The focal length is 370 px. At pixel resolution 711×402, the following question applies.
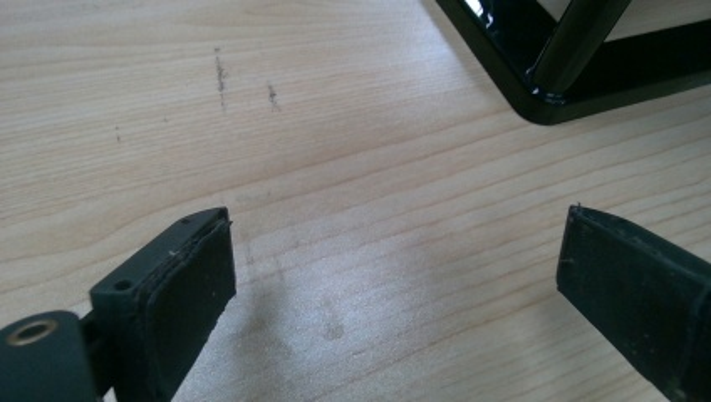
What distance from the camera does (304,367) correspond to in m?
0.10

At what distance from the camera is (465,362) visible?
4.19 inches

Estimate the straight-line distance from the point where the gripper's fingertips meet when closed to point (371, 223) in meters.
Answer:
0.02

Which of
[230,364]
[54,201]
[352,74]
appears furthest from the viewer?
[352,74]

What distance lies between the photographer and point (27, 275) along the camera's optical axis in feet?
0.39

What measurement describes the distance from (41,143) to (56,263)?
57mm

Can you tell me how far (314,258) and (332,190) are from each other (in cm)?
2.7

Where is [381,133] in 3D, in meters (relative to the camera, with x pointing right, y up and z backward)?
(0.011, 0.028, -0.149)

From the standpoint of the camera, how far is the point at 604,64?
15.2cm

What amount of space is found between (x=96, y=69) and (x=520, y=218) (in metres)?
0.19

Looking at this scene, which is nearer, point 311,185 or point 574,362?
point 574,362

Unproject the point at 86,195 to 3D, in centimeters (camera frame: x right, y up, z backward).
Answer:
(-9.9, 0.2, -13.3)

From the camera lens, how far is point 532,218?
5.15 inches

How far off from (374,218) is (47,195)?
0.12 m

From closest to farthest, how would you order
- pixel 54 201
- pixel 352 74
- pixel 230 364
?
pixel 230 364, pixel 54 201, pixel 352 74

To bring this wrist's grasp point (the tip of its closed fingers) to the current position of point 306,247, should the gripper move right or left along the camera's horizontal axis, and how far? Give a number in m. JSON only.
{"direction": "left", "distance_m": 0.026}

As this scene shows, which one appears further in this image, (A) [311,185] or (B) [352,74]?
(B) [352,74]

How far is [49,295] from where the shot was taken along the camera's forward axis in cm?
11.5

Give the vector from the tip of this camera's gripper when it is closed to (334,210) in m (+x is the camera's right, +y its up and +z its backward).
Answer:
(-0.017, 0.004, -0.018)

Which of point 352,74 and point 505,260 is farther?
point 352,74

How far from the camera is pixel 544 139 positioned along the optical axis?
149 mm

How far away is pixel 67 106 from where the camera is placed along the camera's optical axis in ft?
0.51

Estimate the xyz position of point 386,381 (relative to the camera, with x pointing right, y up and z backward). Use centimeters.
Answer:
(0.9, -5.2, -10.4)

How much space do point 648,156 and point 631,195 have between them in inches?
0.91

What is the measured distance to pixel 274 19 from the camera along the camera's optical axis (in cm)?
18.5

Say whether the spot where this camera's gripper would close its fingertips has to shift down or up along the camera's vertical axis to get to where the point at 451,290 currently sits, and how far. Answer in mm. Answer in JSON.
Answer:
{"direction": "down", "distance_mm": 21}

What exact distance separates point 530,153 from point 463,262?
0.188 feet
